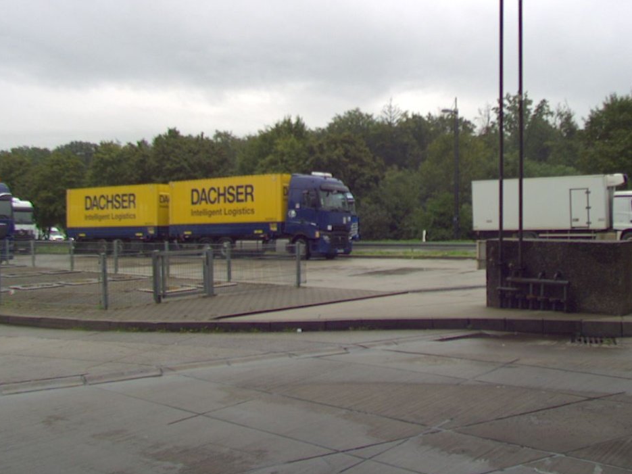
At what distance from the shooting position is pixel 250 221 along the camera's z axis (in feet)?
108

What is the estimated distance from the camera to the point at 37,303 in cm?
1248

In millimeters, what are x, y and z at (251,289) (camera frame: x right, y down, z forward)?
(-1368, 1060, 14409)

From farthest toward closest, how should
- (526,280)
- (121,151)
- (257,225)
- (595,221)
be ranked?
(121,151)
(595,221)
(257,225)
(526,280)

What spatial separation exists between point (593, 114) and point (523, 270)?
37678 mm

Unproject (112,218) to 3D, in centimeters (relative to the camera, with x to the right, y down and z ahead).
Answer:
(-1150, -103, 3895)

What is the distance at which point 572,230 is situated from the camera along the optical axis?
116 feet

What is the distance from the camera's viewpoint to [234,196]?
3355cm

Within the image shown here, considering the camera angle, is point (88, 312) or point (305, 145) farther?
point (305, 145)

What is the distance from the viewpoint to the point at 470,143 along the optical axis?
48.9 m

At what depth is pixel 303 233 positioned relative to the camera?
31260mm

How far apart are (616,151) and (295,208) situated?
22.5 m

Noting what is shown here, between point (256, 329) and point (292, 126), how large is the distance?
159 feet

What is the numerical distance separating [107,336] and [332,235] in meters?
20.9

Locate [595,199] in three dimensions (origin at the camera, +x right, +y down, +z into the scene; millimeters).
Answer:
(14711, -1945, 34765)

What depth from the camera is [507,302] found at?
10.5 metres

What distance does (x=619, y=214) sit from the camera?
3424 centimetres

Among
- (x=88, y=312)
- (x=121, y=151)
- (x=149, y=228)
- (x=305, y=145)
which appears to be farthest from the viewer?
(x=121, y=151)

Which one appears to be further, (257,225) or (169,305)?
(257,225)

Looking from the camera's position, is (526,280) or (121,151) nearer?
(526,280)

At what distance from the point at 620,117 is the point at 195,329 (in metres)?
40.2

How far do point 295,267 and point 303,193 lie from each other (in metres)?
16.7

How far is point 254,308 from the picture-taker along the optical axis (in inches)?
443
